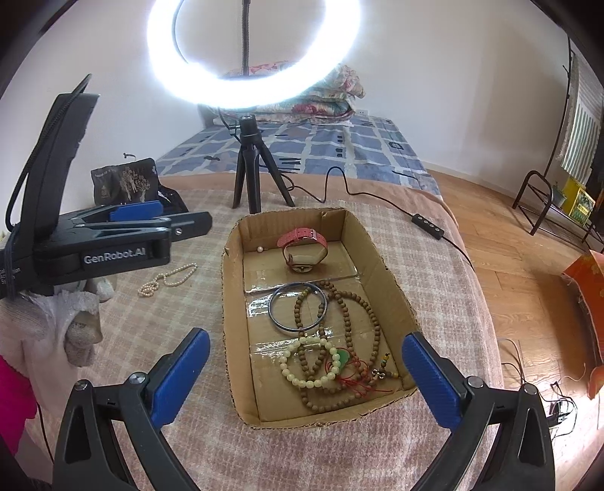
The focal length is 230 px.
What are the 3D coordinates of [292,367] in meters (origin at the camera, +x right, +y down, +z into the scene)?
(-0.012, 0.111, 0.228)

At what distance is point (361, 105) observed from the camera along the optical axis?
124.4 centimetres

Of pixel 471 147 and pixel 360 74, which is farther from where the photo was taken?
pixel 471 147

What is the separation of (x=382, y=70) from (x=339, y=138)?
821 millimetres

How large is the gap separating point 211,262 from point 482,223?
53.65 inches

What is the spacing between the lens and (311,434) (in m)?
0.184

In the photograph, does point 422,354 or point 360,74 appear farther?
point 360,74

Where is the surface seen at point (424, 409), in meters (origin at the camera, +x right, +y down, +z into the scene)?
(0.134, 0.163, 0.194)

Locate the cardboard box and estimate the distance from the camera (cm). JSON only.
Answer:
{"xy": [231, 309], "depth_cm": 23.0}

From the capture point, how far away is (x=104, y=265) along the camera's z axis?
8.3 centimetres

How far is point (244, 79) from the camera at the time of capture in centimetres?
22.1

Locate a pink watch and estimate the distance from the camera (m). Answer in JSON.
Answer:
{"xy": [302, 251], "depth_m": 0.322}

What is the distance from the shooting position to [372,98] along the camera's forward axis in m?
1.189

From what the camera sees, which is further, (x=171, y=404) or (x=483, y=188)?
(x=483, y=188)

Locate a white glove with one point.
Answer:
[57, 321]

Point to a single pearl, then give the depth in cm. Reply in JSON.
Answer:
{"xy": [260, 247], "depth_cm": 34.6}

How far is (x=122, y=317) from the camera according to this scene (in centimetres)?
26.2

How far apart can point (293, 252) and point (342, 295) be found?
3.57 inches

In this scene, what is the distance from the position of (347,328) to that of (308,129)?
2.977 feet

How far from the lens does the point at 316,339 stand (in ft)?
0.789

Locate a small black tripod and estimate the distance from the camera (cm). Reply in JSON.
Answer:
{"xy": [248, 170], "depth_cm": 32.1}

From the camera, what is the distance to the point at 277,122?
38.30 inches

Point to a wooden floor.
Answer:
[510,265]
